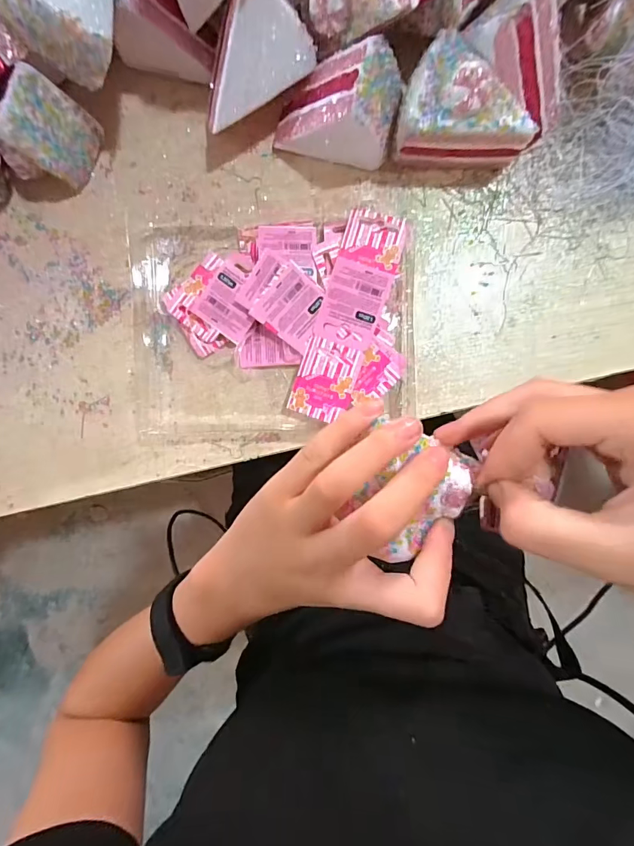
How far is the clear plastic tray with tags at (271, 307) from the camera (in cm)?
32.6
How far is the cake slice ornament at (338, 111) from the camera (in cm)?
29.4
